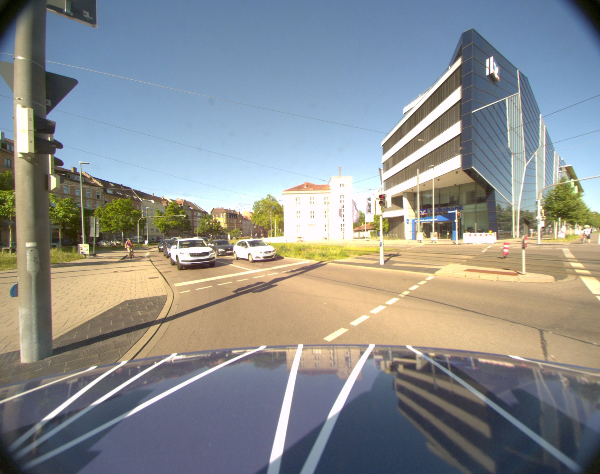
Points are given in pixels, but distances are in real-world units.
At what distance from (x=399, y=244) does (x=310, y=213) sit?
31486 mm

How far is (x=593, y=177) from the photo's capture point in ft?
53.9

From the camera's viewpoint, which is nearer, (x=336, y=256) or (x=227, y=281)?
(x=227, y=281)

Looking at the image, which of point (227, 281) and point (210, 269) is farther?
point (210, 269)

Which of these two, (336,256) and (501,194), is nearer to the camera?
(336,256)

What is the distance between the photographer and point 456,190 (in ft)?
105

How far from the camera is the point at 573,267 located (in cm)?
803

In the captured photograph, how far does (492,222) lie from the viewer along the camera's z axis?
26923 mm

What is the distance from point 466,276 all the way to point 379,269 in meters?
3.06

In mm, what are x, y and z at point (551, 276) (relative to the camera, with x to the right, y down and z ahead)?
(8081, 1191, 6787)

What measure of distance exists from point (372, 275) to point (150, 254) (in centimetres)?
2553

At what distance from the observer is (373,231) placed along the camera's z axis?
77.8 meters

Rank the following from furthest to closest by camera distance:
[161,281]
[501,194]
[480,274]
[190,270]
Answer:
[501,194]
[190,270]
[161,281]
[480,274]

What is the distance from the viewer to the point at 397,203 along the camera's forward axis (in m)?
40.3

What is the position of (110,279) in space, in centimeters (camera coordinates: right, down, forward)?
(-806, 169, 889)

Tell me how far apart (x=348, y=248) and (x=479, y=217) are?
28506mm

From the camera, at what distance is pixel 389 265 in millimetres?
9945

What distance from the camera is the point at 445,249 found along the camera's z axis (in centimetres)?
1776

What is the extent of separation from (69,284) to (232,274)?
590 centimetres

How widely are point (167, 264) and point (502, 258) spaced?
2033cm

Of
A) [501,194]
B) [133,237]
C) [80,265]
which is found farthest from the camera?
[133,237]

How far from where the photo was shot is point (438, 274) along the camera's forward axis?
7449 millimetres

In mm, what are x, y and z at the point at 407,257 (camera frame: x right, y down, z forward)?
(6466, 1098, 12798)
